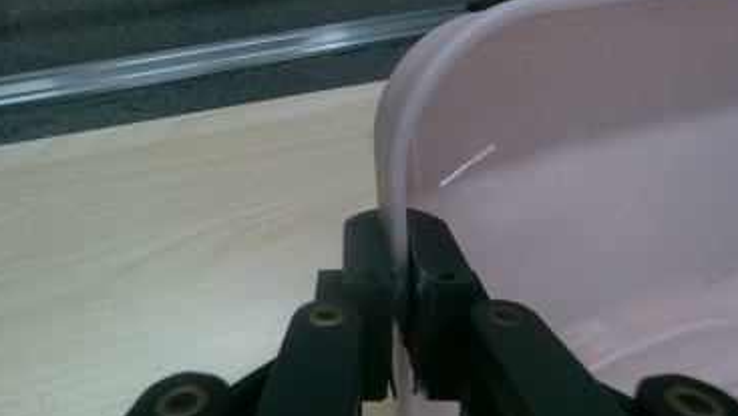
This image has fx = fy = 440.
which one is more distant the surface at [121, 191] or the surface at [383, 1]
the surface at [383, 1]
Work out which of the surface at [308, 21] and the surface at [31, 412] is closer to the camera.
the surface at [31, 412]
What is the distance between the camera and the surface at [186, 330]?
0.272 metres
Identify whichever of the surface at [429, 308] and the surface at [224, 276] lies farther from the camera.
the surface at [224, 276]
